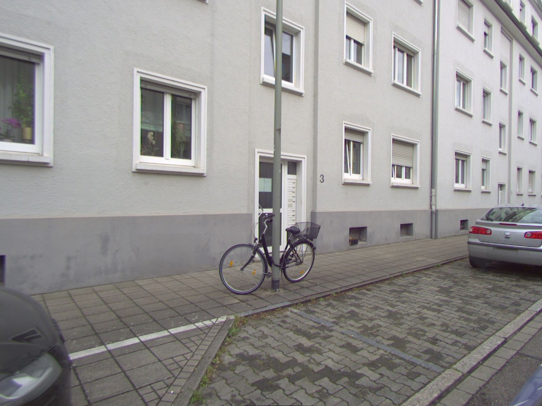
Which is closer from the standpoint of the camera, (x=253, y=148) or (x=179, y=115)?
(x=179, y=115)

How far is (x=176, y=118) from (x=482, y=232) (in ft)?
21.6

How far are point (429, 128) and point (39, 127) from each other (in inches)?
453

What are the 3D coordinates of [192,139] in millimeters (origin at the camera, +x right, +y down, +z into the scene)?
(-1444, -1128, 6246)

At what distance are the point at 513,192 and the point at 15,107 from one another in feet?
68.4

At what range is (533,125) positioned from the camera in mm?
20833

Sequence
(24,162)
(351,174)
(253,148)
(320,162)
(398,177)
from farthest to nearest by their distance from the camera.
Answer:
(398,177)
(351,174)
(320,162)
(253,148)
(24,162)

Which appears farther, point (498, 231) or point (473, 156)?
point (473, 156)

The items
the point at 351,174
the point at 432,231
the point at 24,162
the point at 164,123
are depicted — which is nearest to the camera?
the point at 24,162

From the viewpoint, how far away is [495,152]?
15.8 m

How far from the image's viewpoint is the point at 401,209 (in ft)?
34.8

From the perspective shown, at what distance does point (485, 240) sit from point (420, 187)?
4994mm

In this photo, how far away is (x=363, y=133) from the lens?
9.59 metres

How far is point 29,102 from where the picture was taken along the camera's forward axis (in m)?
4.99

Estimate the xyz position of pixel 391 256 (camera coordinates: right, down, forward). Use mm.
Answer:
(2911, 1243, 8072)

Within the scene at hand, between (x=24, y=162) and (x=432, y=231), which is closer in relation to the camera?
(x=24, y=162)

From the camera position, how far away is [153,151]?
608 cm

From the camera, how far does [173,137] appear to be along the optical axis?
250 inches

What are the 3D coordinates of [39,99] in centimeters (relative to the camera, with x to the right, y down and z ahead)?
(-327, -141, 485)

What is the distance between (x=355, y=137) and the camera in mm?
9399

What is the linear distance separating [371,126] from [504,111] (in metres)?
11.9

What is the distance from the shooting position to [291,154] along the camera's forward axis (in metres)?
7.86

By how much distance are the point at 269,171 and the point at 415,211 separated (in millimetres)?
6150
